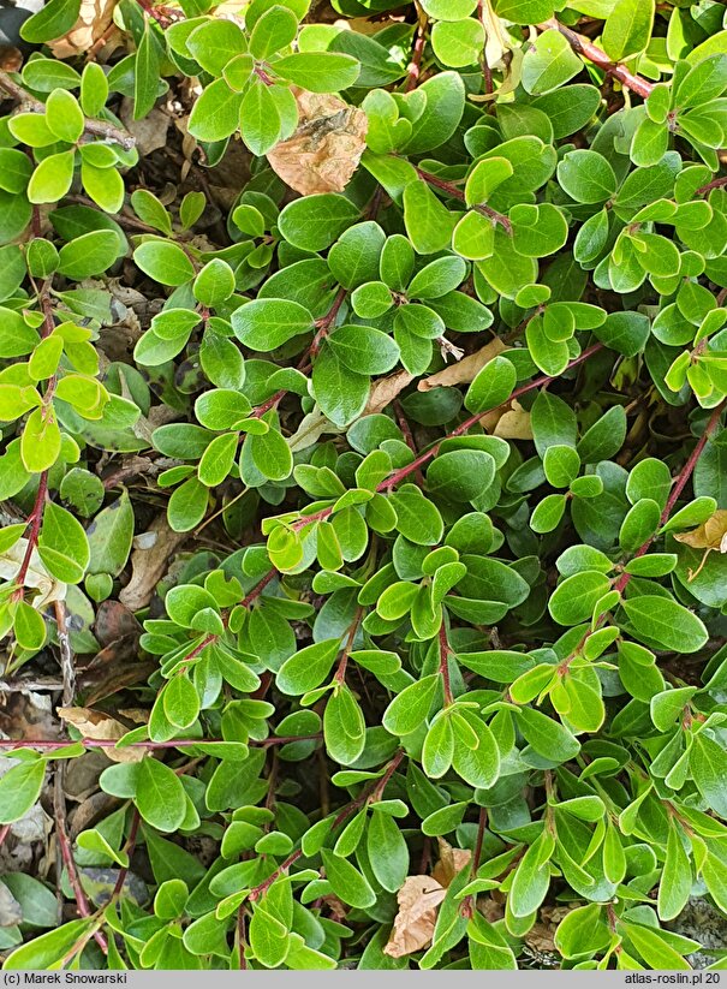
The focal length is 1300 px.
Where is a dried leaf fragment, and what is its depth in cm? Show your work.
Location: (424, 901)
Endpoints: (392, 957), (454, 849)
Span in pixels = √((454 - 392)² + (957 - 849)²) = 125 px
Actual span ≈ 2.7 cm
Depth = focal length · actual span / span in pixels = 1300 · 2.7 / 125 = 28.1 cm
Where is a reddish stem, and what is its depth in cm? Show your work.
Location: (337, 823)
Endpoints: (249, 899), (403, 757)
Span in pixels = √((403 - 249)² + (899 - 757)²) = 209 px
Actual span ≈ 4.5 cm
Depth = focal length · actual span / span in pixels = 1300 · 4.5 / 209 = 28.0 cm
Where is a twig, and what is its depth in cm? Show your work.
Location: (450, 435)
Endpoints: (296, 531), (601, 344)
Span in pixels = √((601 - 296)² + (531 - 344)²) = 358 px
Actual span ≈ 7.4 cm
Depth = focal length · actual span / span in pixels = 1300 · 7.4 / 358 = 26.9 cm
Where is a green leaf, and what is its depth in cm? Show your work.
Location: (319, 70)
Endpoints: (273, 67), (358, 72)
Span in pixels = √((358 - 273)² + (72 - 67)²) = 85 px
Actual span ≈ 1.6 cm
Depth = focal length · actual span / span in pixels = 1300 · 1.6 / 85 = 24.5 cm
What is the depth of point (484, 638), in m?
0.280
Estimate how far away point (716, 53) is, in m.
0.254
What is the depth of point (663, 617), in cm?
25.7
